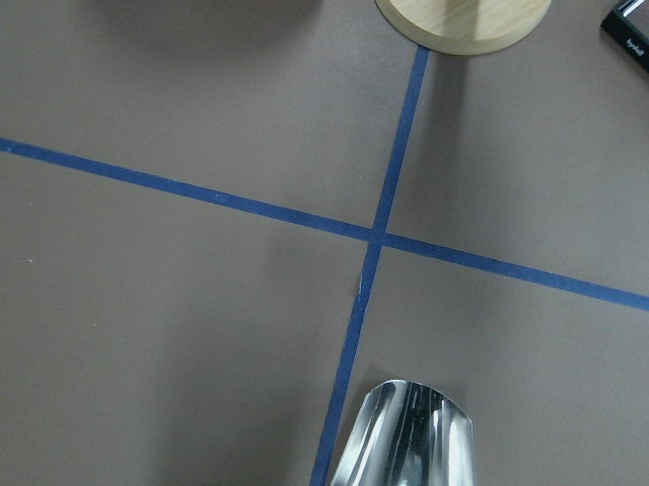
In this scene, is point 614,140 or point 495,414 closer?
point 495,414

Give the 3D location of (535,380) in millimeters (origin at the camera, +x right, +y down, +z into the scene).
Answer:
(147, 97, 328)

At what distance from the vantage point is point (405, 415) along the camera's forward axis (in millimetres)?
313

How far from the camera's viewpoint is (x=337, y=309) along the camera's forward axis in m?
0.337

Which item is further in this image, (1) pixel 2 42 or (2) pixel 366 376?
(1) pixel 2 42

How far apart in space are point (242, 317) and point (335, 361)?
0.073 metres

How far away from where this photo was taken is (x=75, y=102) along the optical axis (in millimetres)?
363

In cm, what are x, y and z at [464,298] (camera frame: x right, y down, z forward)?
(10.0, 4.1, 33.8)

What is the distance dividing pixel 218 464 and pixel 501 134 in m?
0.315

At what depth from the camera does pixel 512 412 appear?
1.066 ft

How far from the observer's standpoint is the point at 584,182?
35.2 centimetres

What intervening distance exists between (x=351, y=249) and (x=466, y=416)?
14.0 cm

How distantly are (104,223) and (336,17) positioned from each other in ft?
0.789

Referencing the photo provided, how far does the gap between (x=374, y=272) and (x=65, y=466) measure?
25.1 centimetres

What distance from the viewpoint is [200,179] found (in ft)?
1.158

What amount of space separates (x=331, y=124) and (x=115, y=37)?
0.613ft

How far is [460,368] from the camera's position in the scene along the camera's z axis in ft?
1.084

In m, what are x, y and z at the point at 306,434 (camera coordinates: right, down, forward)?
(-0.013, 0.133, 0.322)

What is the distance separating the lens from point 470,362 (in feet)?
1.084

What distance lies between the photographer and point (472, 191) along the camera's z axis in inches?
13.81
